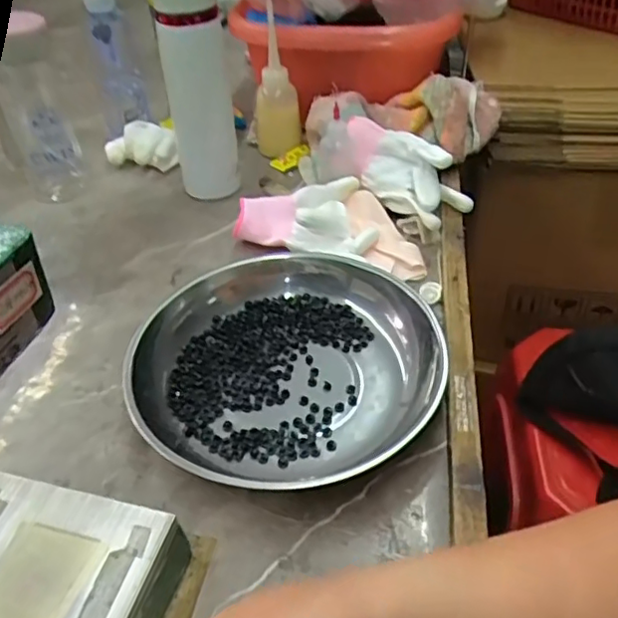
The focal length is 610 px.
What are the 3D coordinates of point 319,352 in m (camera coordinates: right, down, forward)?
(0.009, 0.035, 0.493)

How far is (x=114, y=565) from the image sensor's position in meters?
0.318

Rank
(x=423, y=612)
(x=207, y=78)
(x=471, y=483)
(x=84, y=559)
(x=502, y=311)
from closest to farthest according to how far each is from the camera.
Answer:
1. (x=423, y=612)
2. (x=84, y=559)
3. (x=471, y=483)
4. (x=207, y=78)
5. (x=502, y=311)

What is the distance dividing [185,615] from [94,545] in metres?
0.067

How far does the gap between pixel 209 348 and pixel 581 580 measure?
320mm

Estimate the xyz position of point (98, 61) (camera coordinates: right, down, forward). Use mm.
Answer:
(-252, -296, 734)

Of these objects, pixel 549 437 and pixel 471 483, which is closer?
pixel 471 483

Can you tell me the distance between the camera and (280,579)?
359 millimetres

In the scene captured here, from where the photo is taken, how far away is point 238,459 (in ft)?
1.376

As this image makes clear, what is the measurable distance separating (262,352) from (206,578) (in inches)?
7.15

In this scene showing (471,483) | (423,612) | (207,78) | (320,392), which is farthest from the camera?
(207,78)

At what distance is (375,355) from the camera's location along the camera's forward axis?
48.6cm

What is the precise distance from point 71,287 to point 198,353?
0.550 ft

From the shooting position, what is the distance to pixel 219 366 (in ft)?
1.581

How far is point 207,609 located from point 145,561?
5.6cm

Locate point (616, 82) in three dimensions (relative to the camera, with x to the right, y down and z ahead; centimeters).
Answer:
(33.6, -24.8, 66.7)

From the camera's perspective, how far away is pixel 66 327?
53.0cm

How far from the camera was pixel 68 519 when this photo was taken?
1.113 feet

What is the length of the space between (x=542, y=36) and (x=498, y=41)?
6.6 centimetres

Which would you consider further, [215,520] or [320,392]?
[320,392]

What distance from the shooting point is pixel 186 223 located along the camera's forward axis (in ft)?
2.097

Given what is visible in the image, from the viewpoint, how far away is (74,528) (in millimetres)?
336

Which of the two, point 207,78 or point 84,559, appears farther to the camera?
point 207,78
